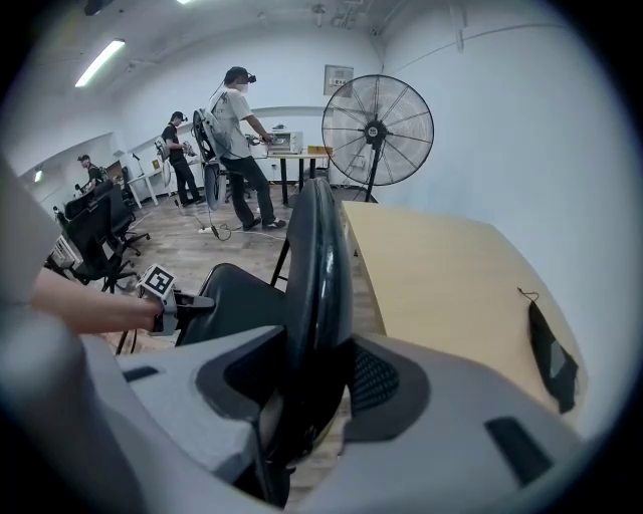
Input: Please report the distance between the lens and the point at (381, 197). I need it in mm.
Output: The point at (381, 197) sits about 2269 mm away.
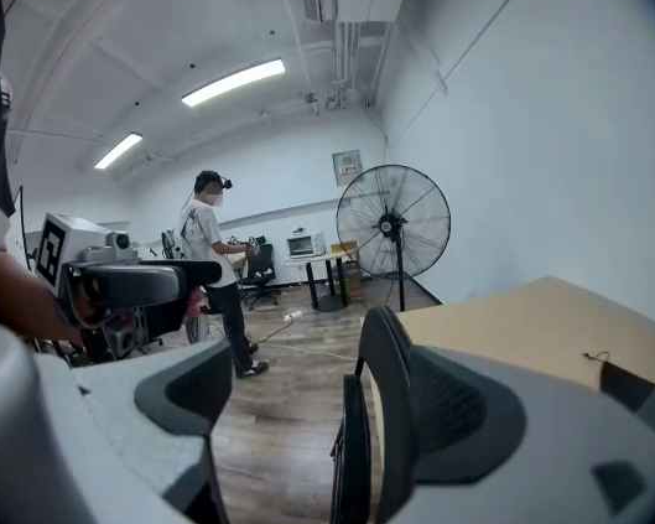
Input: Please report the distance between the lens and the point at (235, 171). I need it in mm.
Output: The point at (235, 171) sits about 3069 mm away.
